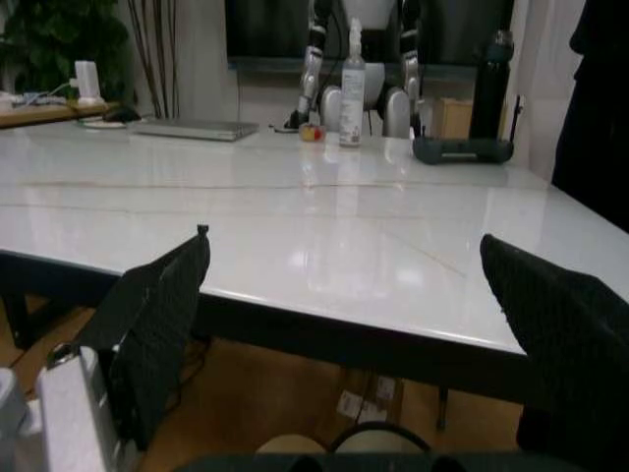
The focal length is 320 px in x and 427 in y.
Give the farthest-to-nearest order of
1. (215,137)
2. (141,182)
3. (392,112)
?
1. (392,112)
2. (215,137)
3. (141,182)

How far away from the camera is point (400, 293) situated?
276mm

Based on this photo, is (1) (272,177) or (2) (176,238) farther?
(1) (272,177)

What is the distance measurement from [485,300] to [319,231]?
0.590 feet

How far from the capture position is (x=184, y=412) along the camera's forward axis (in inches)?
46.93

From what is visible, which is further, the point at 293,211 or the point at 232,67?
the point at 232,67

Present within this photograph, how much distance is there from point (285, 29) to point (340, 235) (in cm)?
237.6

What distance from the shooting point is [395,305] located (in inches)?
10.27

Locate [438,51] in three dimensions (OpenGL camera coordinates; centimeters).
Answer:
(89.0, 98.6, -224.3)

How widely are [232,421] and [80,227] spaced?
3.183 feet

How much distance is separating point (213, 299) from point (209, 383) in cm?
117.6

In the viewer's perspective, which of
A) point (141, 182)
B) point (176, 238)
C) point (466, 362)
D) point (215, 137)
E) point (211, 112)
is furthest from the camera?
point (211, 112)

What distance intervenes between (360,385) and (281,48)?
206.8 centimetres

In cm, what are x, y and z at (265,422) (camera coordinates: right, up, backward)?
(-17.8, -51.9, -118.3)

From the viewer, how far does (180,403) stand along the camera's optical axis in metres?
1.222

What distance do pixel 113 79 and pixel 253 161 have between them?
9.176 feet

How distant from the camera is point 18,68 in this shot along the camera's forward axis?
7.830ft

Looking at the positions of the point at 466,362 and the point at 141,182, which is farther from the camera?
the point at 141,182

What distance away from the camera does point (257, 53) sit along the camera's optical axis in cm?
251.0

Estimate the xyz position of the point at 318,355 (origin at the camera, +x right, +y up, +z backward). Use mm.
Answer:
(5, -73, -263)

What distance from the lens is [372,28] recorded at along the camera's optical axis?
3.406 feet

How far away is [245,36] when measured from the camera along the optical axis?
2.499 meters

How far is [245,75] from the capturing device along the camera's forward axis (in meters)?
2.720
